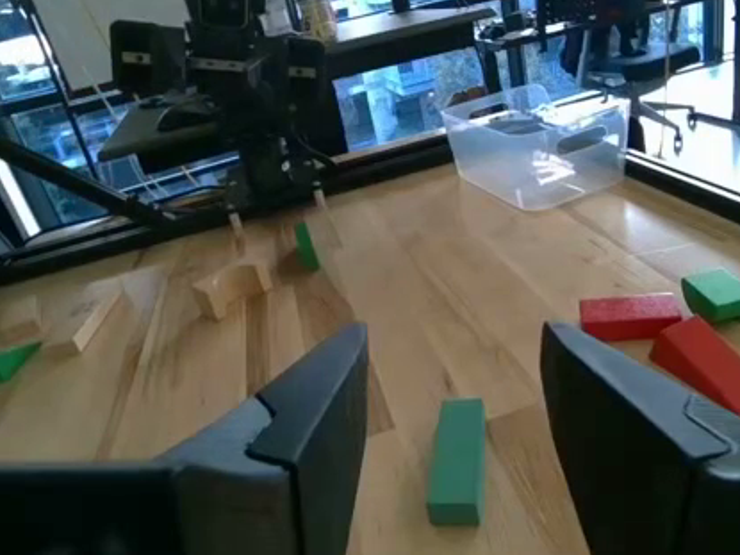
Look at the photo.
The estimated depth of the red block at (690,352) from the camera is 326 millimeters.
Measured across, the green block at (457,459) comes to 26 millimeters.
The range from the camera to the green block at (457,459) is 294 millimeters.
